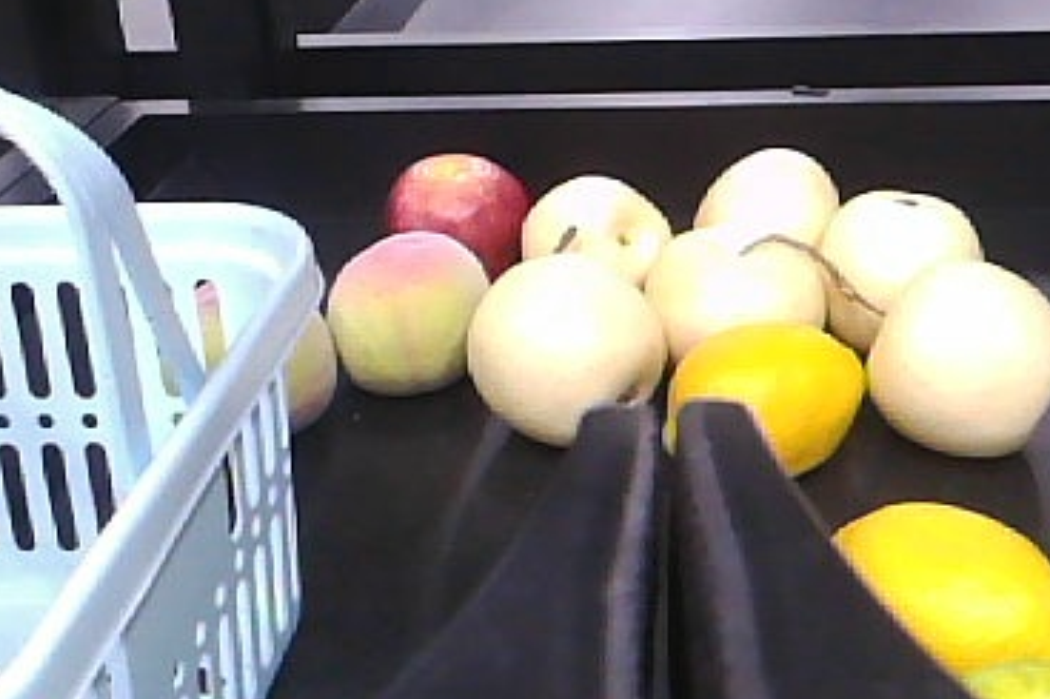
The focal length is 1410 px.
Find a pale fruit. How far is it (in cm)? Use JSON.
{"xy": [977, 349], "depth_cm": 56.6}
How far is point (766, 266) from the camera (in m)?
0.635
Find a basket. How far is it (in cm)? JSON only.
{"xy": [24, 577], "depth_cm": 53.7}
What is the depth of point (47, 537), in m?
0.533
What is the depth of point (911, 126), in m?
0.802
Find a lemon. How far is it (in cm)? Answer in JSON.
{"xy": [791, 372], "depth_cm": 56.8}
